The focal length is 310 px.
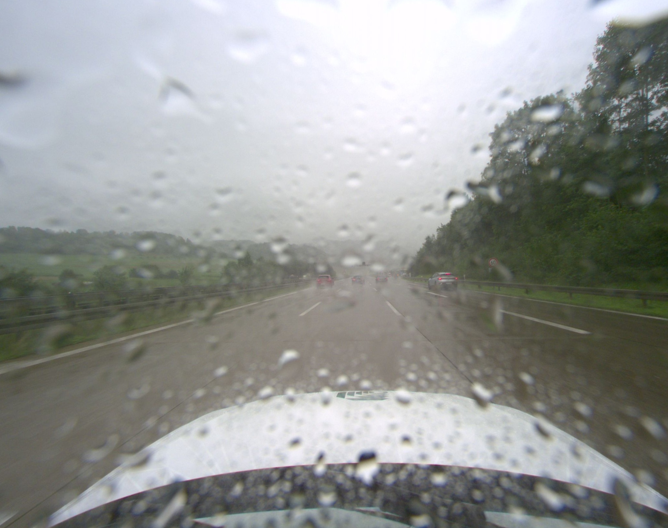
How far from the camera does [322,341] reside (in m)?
7.29

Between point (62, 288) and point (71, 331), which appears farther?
point (62, 288)

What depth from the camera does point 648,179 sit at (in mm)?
23176

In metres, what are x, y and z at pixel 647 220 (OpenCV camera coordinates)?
(14.19, -1.94, 13.16)

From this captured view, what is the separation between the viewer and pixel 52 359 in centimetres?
659

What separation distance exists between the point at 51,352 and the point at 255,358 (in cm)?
495

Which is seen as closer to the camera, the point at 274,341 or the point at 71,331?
the point at 274,341

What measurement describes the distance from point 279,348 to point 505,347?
4.68 m

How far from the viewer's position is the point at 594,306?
12211 mm

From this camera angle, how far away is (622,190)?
2632 centimetres

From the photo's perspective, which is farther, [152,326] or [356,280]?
[356,280]

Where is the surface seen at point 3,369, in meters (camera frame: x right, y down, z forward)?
(-6.27, 2.01, 6.48)

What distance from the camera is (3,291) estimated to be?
3139 cm

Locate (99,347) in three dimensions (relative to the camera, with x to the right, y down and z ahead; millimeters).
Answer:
(-5347, 1908, 7636)

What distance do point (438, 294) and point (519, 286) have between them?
6.82m

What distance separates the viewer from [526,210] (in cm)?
3566

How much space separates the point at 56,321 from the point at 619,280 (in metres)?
24.8

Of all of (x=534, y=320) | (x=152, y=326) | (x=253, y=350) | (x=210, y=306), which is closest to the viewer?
(x=253, y=350)

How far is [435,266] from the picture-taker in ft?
220

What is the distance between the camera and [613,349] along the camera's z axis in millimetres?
5550

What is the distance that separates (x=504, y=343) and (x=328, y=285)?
1158 inches

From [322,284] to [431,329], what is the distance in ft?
90.0

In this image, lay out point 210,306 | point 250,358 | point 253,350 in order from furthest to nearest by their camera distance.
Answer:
point 210,306, point 253,350, point 250,358
